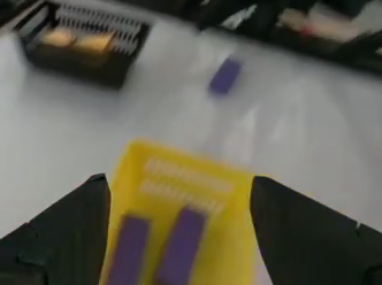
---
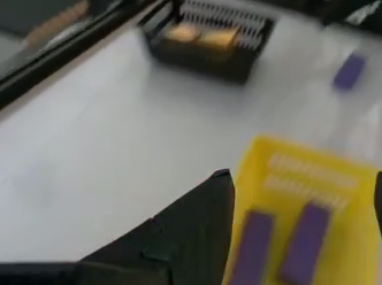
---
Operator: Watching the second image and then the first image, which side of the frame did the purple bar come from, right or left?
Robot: right
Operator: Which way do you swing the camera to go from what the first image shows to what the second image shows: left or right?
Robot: left
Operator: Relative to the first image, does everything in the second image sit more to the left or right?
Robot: right
